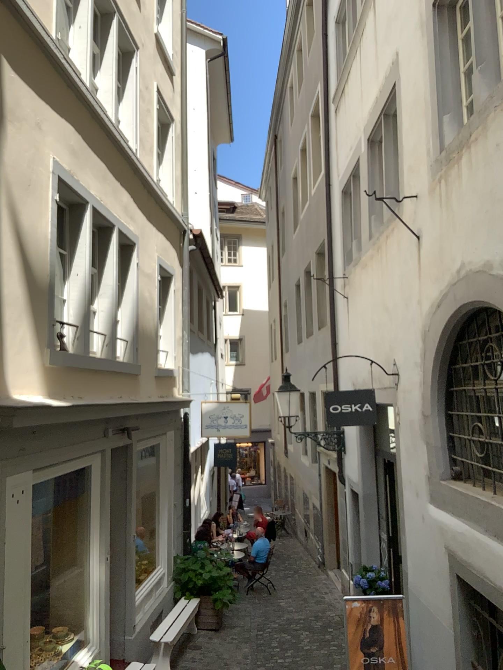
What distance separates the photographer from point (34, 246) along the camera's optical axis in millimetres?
4434

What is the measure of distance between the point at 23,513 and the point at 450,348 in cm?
361

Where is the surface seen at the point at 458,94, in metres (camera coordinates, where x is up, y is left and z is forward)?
(1.87, -1.61, 4.40)

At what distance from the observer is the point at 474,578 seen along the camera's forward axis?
448cm

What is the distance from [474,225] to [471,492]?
2075 millimetres

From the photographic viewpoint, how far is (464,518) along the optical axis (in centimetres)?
453

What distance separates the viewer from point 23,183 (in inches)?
170

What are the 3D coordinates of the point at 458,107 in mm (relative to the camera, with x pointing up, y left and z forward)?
(1757, -1601, 4379)

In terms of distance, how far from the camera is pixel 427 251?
195 inches

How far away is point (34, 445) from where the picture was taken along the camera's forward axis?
434cm

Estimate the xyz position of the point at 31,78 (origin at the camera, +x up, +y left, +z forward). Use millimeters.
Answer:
(2179, 1891, 4816)

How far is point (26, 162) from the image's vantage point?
4.40 meters

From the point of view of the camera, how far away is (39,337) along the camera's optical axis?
176 inches

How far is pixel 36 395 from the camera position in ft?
14.4
